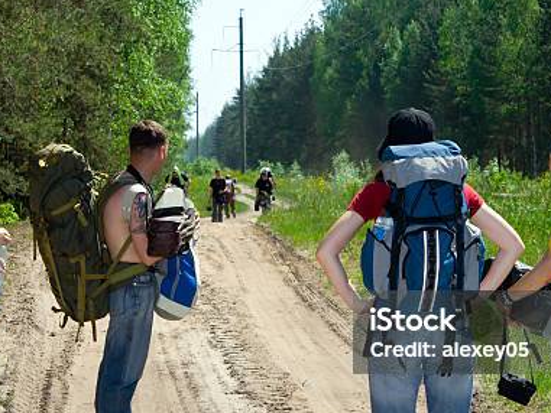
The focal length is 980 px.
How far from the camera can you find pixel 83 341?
35.3ft

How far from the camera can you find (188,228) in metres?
6.20

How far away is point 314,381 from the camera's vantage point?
363 inches

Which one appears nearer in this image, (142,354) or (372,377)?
(372,377)

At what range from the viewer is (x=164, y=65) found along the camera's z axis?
44.0 metres

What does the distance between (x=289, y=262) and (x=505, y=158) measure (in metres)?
65.3

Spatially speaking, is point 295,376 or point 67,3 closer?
point 295,376

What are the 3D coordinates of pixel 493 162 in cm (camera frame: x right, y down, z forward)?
(628, -127, 2826)

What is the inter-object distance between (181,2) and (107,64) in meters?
17.2

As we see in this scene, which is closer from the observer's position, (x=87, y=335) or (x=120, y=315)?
(x=120, y=315)

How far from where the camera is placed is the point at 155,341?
10.9 meters

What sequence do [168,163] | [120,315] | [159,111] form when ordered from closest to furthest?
1. [120,315]
2. [159,111]
3. [168,163]

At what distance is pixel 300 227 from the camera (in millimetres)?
21262

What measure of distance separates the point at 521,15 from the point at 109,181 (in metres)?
71.4

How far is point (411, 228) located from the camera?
4.38 meters

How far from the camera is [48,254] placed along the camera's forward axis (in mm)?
6284

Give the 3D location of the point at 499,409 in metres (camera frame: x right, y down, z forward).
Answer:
(1.88, 1.70, 8.19)

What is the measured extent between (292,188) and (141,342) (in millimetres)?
35514

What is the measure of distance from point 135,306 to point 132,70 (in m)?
28.0

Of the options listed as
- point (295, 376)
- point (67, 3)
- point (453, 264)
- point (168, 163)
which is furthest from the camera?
point (168, 163)

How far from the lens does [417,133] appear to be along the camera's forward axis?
4.47 meters

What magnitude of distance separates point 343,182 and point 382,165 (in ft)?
91.8

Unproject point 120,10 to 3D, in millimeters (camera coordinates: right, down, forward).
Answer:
(-3703, -4686, 23617)
